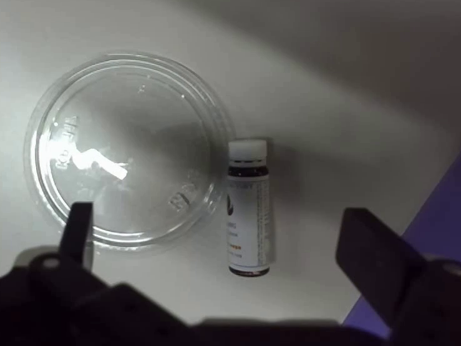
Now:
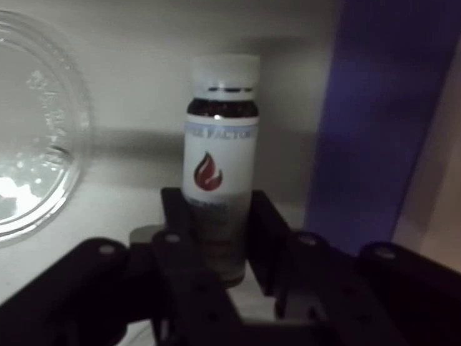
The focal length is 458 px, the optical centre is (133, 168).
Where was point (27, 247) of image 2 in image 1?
[122, 261]
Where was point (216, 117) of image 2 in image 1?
moved
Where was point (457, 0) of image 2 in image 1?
out of view
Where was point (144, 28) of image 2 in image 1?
[297, 135]
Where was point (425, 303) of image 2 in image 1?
on the gripper
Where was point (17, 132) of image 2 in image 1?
[157, 170]
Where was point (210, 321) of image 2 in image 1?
on the gripper
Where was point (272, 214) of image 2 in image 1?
on the gripper
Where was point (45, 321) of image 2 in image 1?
on the gripper
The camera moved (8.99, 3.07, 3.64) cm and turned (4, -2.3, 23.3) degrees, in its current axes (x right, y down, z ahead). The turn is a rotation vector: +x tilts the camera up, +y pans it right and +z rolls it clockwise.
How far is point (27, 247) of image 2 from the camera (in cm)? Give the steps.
Match in image 1: (122, 261)
Lens distortion: small
With the camera's turn undone = (122, 261) rotated by (-4, 2.3, -23.3) degrees = (185, 287)
Shift in x = 185 - 27 = 158 px
Pixels from centre = 185 - 133 = 52 px
Depth = (focal length * move right - pixels from centre * move ahead) / shift = (458 * 8.99 - 52 * 3.64) / 158 = (4117.42 - 189.28) / 158 = 3928.14 / 158 = 24.9 cm
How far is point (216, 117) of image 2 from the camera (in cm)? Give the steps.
Match in image 1: it moved, so can't triangulate
Depth by eye ~ 14.8 cm
